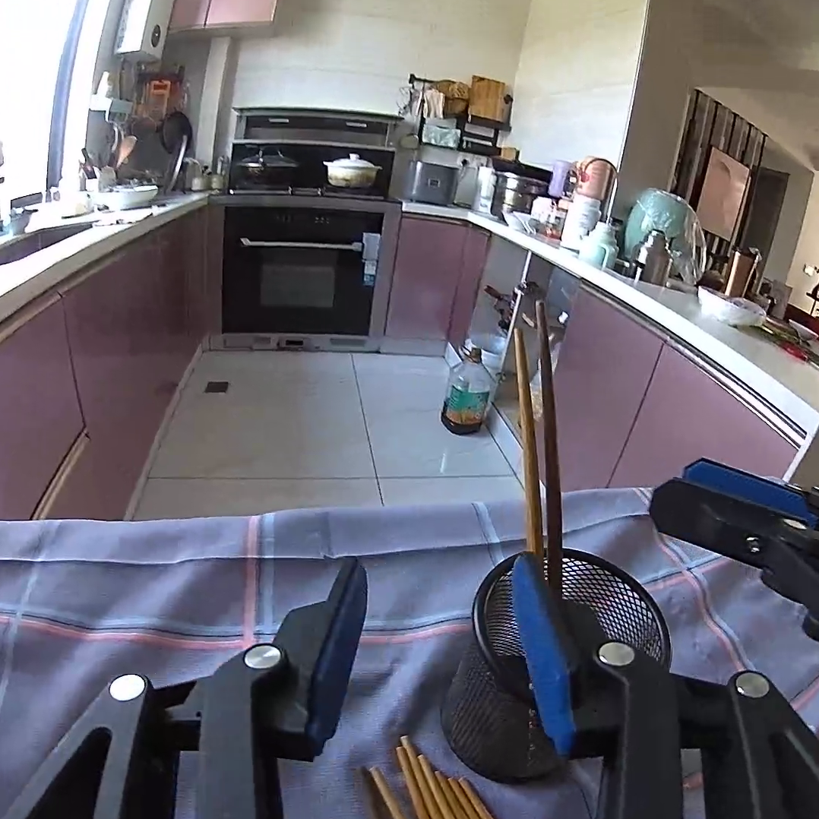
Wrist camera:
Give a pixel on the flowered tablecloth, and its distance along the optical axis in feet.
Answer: Not found.
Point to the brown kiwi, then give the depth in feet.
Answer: Not in view.
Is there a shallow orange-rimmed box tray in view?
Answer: No.
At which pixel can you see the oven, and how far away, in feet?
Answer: x=302, y=276, 7 feet
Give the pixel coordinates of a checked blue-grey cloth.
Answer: x=93, y=611
